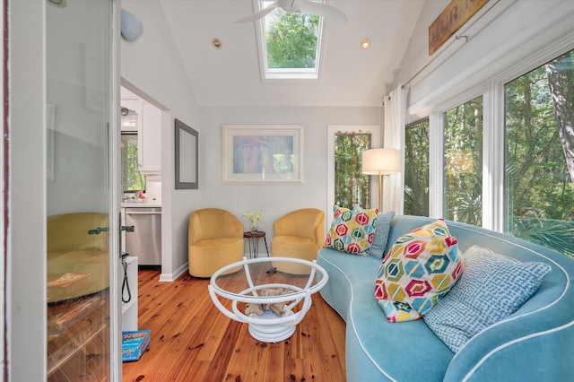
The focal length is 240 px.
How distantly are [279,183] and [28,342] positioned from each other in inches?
125

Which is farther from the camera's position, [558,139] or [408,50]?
[408,50]

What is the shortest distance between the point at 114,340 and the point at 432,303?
4.54 ft

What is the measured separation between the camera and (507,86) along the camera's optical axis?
1.85 meters

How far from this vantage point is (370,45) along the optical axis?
2.97 meters

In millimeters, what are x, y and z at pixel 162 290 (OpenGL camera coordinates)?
(-1338, -1077, -2600)

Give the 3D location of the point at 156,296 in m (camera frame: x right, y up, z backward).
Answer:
(-1.34, -1.08, -2.47)

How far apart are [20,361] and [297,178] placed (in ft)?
10.7

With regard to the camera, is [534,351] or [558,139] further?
[558,139]

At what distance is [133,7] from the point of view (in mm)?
2178

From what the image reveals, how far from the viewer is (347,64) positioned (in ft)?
10.4

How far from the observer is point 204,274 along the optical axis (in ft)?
9.45

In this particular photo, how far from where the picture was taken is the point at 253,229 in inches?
132

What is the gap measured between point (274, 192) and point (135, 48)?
2.31 metres

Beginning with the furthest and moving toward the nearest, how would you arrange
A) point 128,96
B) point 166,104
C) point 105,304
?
point 128,96 > point 166,104 > point 105,304

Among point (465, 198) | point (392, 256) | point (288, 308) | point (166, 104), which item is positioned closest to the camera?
point (392, 256)

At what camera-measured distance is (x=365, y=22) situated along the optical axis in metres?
2.78

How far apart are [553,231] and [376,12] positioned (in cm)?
263

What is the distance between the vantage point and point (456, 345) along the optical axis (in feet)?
3.09

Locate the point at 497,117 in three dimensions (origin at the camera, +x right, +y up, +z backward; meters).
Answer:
(1.64, 0.57, -1.89)

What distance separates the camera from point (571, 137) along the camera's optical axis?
1.36 m

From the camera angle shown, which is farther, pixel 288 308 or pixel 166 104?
pixel 166 104

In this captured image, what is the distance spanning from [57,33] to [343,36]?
2.92 meters
